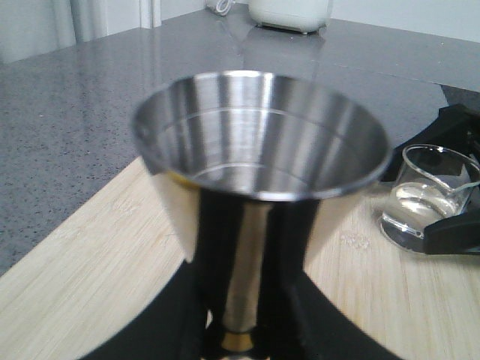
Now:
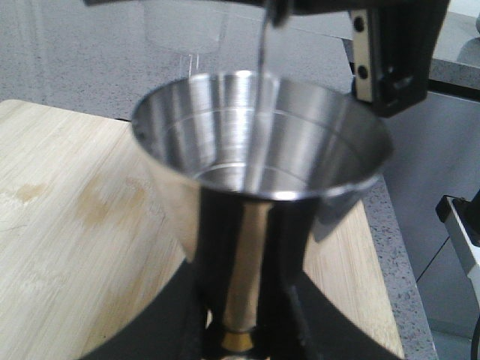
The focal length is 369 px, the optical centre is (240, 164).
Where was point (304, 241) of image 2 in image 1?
on the gripper
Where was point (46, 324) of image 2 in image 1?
hidden
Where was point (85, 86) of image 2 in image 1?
hidden
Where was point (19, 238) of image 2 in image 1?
hidden
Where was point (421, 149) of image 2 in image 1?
out of view
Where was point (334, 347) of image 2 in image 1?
on the gripper
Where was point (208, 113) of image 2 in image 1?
moved
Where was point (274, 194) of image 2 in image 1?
moved
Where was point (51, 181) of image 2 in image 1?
hidden
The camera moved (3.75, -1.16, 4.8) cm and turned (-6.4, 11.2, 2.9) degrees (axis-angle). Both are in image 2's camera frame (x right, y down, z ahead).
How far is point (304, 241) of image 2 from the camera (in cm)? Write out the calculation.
Match in image 1: it moves with the camera, so can't triangulate
Depth by eye ≈ 6.7 cm
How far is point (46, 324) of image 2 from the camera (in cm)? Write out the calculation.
Match in image 1: hidden, so can't triangulate
Depth by eye ≈ 15.7 cm
